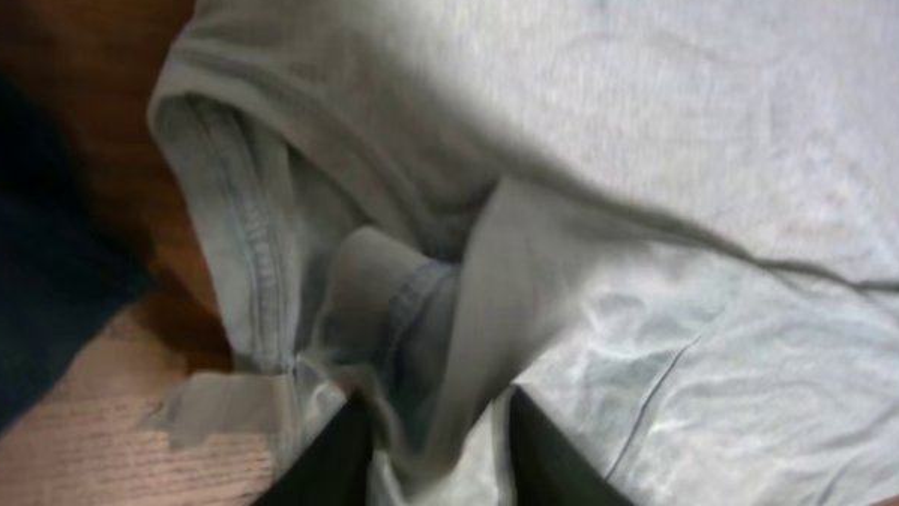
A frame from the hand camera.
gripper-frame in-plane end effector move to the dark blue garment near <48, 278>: Left 9.0 centimetres, up 1.4 centimetres
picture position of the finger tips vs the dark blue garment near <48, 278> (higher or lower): Lower
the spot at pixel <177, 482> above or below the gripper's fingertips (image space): Below
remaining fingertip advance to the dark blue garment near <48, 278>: 2.5 centimetres
